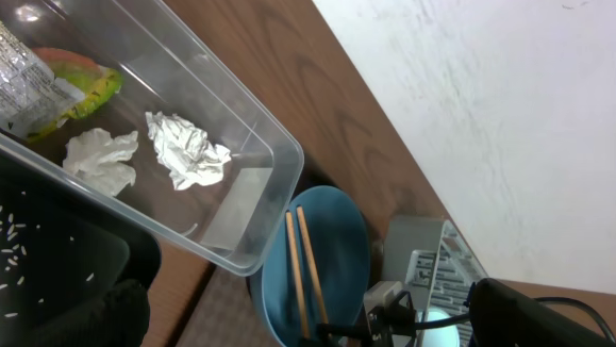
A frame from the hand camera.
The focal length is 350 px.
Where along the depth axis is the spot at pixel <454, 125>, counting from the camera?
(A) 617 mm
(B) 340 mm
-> (A) 617 mm
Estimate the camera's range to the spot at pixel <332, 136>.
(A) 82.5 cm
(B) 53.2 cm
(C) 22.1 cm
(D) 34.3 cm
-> (B) 53.2 cm
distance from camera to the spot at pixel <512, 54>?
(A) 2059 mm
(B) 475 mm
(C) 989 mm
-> (B) 475 mm
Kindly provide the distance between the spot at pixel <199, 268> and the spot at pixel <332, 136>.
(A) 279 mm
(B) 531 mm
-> (A) 279 mm
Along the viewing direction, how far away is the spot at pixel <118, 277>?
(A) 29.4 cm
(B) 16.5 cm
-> (A) 29.4 cm
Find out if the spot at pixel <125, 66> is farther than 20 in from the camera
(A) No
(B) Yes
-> (A) No
